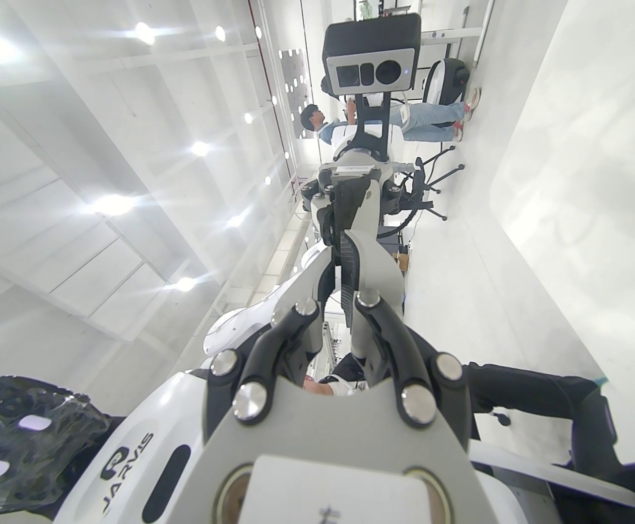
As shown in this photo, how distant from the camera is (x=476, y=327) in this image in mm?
1751

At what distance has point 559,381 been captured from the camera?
69.4 cm

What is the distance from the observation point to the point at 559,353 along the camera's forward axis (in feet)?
3.377

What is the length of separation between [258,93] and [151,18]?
1.981 metres

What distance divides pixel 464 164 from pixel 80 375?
4.392 metres

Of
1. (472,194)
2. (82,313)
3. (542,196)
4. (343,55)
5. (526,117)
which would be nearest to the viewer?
(343,55)

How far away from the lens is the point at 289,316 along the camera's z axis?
0.082 meters

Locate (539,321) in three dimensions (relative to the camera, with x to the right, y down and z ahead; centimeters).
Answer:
(103.6, 39.0, 113.1)

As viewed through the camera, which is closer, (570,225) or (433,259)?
(570,225)

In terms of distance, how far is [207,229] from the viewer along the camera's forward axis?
139.26 inches

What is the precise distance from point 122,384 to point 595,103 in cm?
398.4

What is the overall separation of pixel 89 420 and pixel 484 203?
216.2cm

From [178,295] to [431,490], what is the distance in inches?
152.77

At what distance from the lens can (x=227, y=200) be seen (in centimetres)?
389.8

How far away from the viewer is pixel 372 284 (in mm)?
95

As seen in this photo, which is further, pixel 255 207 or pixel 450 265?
pixel 255 207

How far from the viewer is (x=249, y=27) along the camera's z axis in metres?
4.194

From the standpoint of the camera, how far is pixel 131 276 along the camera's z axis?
8.658 feet

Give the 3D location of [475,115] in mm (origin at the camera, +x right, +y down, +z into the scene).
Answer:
(1238, -1154, 1970)

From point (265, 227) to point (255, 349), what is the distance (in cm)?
513.5

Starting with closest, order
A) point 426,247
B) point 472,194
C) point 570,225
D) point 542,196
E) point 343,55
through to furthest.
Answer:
point 343,55 → point 570,225 → point 542,196 → point 472,194 → point 426,247

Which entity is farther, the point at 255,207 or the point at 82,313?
the point at 255,207

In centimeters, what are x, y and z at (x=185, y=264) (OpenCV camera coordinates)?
(-221.6, 28.3, 322.8)
